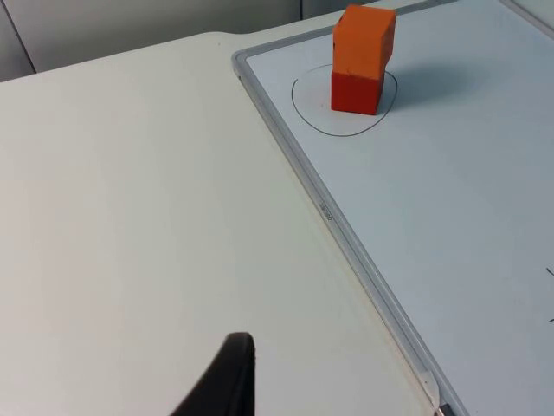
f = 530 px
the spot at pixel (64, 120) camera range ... 628 mm
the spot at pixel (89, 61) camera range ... 707 mm
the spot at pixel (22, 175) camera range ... 570 mm
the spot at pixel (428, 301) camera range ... 434 mm
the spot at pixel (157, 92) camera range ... 653 mm
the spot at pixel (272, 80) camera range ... 645 mm
